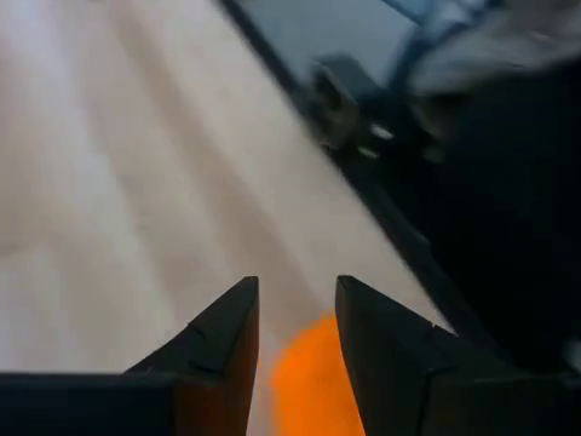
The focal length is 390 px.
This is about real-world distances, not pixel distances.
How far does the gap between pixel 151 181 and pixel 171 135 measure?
0.04 m

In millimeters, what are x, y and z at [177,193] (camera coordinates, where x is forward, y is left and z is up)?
(244, 72, 16)

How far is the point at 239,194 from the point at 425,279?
12.7cm

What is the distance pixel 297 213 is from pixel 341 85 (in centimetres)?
8.3

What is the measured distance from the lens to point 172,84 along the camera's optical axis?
0.29 m

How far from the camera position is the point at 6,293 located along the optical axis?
19.5 cm

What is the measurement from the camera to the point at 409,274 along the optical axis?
0.25 m

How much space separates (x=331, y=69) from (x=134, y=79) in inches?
5.77

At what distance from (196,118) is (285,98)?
0.07 m

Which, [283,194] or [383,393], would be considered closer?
[383,393]

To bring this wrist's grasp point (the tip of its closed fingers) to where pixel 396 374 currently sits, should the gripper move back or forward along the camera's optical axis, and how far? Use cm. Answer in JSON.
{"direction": "back", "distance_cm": 3.8}

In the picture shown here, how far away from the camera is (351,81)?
24.3 cm

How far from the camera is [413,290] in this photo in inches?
9.47

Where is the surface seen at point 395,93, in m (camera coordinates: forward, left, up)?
(0.251, -0.065, 0.078)

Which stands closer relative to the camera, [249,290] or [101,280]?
[249,290]

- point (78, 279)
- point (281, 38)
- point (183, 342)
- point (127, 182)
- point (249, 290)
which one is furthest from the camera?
point (281, 38)

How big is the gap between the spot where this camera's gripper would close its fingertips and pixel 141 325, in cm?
12.8

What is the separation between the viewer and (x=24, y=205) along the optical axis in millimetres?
221

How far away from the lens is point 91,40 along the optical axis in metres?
0.30

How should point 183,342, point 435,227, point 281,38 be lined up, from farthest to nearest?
point 281,38 > point 435,227 > point 183,342

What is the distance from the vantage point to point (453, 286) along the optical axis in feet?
0.81

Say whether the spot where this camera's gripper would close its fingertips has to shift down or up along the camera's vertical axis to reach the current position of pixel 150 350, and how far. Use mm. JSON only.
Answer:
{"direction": "down", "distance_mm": 48}

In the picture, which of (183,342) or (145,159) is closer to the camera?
(183,342)

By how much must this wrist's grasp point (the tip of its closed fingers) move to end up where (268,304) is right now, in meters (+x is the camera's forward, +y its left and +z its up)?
(0.110, 0.016, -0.028)

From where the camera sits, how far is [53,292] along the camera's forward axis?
0.658 feet

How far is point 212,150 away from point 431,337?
0.22 meters

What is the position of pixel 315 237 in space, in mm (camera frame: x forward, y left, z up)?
(246, -15, -12)
